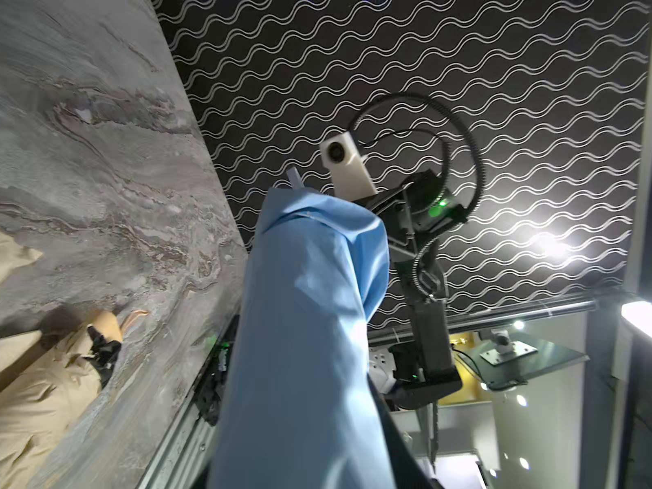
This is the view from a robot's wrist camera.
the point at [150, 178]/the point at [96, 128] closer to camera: the point at [96, 128]
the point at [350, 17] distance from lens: 565 millimeters
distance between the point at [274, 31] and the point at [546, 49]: 568 millimeters
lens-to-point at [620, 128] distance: 599 millimeters
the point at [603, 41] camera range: 549 millimeters
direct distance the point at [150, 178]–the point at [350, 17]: 507 millimeters
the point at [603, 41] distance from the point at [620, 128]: 170 millimeters
